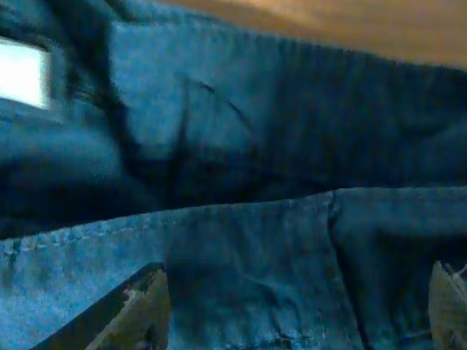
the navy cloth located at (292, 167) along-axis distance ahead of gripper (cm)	5.0
